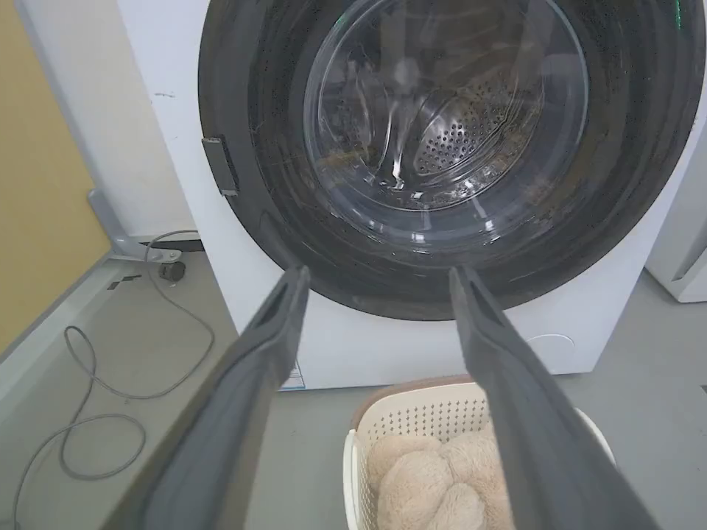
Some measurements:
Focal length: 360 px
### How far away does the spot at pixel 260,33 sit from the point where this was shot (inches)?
12.8 in.

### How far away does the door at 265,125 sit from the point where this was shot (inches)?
15.0 in.

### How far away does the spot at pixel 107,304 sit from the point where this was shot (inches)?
39.9 in.

